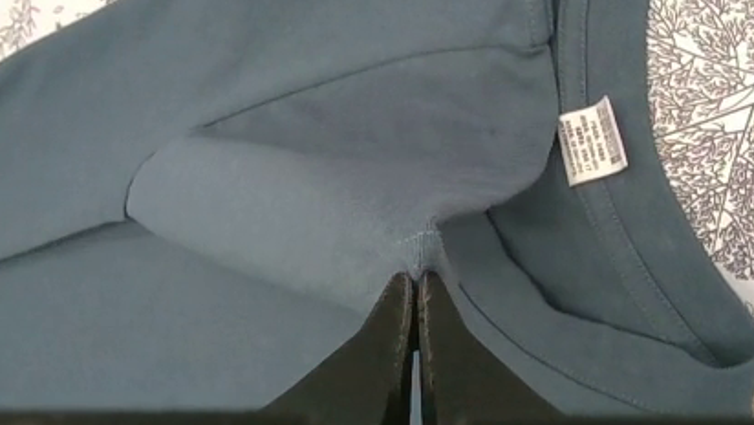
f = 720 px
[request] Let's figure out how wide the white label is.
[reply] Approx. 20 mm.
